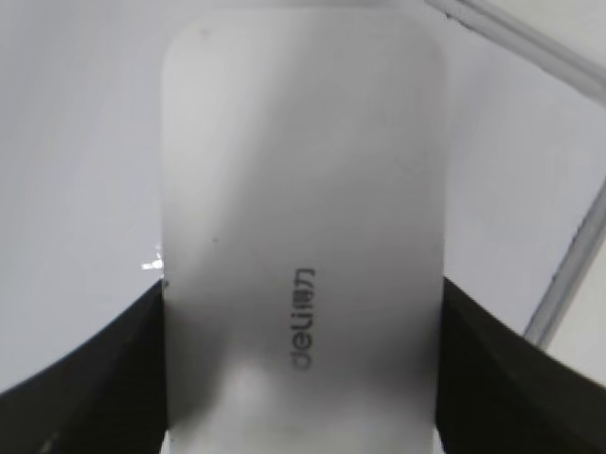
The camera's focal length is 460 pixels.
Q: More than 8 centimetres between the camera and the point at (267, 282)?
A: Yes.
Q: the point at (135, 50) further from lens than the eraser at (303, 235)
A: Yes.
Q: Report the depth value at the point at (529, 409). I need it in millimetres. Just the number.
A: 66
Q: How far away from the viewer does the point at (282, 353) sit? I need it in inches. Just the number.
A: 4.0
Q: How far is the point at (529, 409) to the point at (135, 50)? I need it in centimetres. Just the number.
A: 26.7
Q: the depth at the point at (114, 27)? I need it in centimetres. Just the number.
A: 26.5
